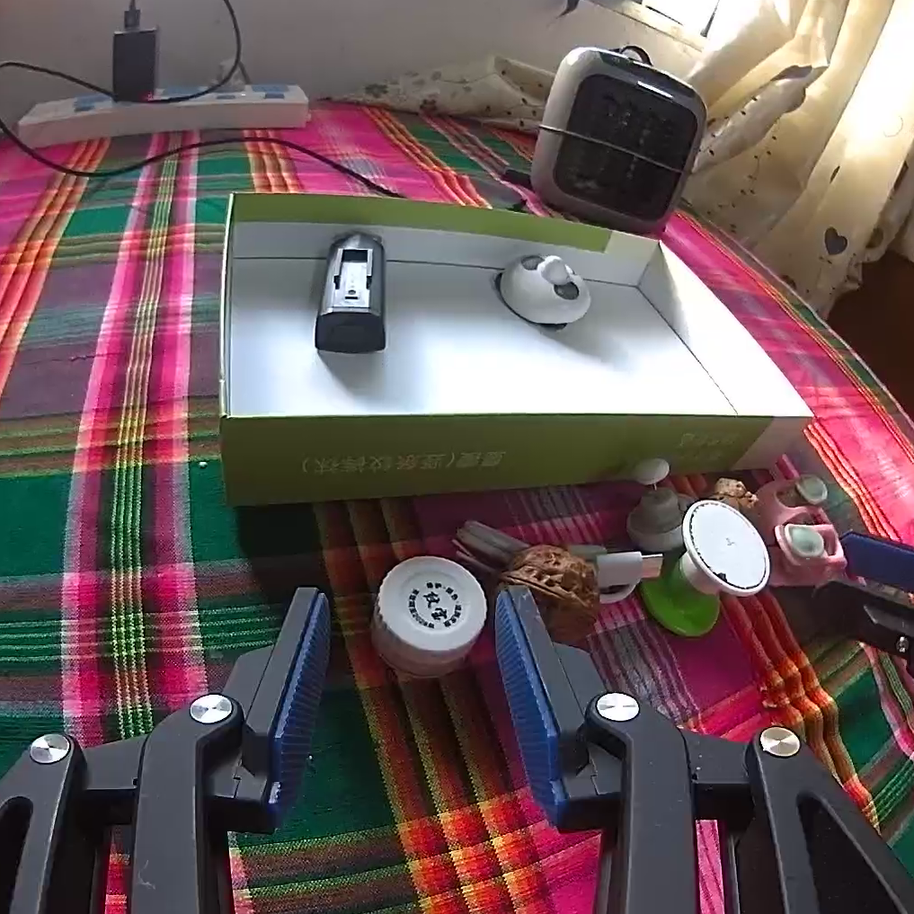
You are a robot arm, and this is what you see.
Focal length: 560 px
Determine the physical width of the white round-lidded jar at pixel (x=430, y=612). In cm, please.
2.6 centimeters
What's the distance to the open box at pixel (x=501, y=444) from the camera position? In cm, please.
15.7 centimeters
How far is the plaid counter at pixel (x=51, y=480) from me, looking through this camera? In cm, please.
14.7 centimeters
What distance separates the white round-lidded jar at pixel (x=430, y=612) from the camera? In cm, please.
12.7 centimeters
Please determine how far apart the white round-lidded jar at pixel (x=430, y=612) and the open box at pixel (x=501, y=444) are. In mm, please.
55 millimeters
